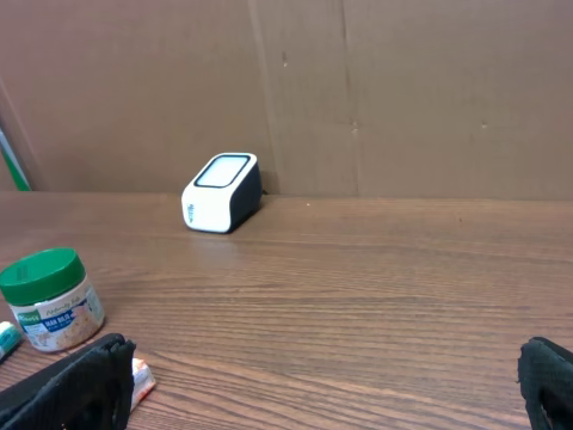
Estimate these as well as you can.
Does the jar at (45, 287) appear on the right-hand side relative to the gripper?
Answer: nope
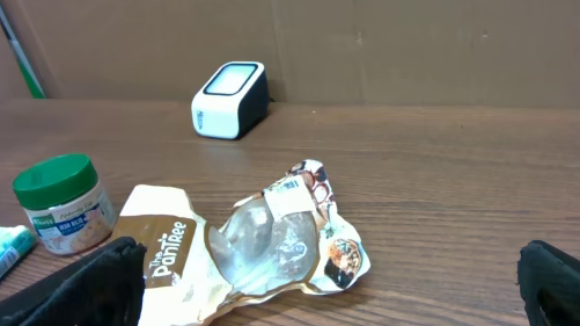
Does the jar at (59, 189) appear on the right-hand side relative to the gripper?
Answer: nope
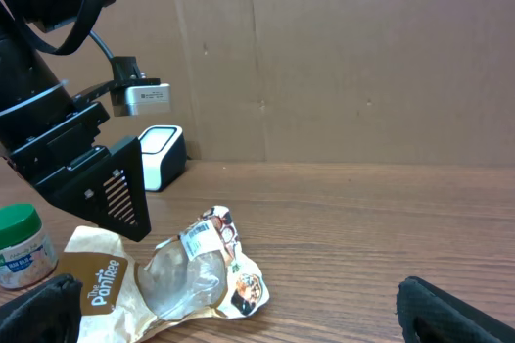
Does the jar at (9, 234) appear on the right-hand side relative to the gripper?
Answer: nope
